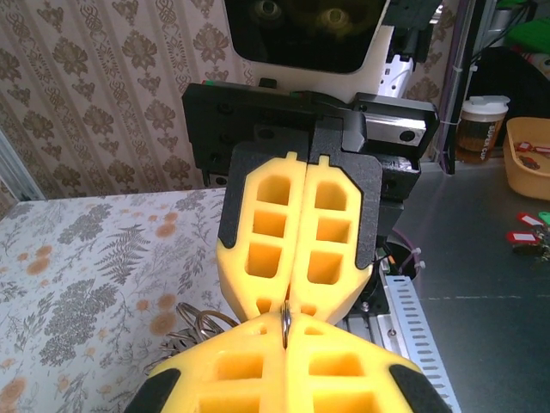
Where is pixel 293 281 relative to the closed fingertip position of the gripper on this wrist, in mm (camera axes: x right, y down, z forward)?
(3, -11, 10)

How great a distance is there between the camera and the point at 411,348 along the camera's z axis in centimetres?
44.5

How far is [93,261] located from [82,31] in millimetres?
433

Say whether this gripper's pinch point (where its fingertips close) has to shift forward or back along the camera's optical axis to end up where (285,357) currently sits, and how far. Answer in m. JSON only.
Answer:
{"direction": "back", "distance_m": 0.026}

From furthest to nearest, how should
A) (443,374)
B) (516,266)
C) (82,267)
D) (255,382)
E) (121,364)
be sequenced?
(82,267) > (516,266) > (121,364) > (443,374) > (255,382)

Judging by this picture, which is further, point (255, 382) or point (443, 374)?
point (443, 374)

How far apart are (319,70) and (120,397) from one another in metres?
0.48

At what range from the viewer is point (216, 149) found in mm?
147

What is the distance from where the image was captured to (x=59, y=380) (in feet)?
1.48

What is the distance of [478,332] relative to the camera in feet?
1.49

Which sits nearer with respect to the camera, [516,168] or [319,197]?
[319,197]

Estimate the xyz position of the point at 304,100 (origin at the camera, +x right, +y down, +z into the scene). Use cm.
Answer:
(1.0, -4.2, 13.1)

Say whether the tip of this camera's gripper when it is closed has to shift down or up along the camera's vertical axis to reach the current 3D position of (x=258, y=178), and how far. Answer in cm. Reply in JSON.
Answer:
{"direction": "up", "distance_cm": 4.4}

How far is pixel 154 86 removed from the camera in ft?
2.27

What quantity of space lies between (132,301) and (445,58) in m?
0.74

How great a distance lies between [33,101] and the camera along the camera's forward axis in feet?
2.34

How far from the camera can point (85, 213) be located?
74.1cm

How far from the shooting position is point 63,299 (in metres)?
0.56

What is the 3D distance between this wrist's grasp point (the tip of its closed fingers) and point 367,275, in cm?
3.2

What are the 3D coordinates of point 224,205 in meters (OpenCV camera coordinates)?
(-0.018, -0.001, 0.111)

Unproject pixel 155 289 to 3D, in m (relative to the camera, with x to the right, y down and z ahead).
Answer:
(-0.204, 0.138, 0.559)

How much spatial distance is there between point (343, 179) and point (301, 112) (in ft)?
0.10

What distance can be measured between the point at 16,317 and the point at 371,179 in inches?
25.51

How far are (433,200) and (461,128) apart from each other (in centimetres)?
18.7

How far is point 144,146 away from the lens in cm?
78.0

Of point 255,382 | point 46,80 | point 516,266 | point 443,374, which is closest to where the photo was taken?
point 255,382

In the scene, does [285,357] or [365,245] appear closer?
[285,357]
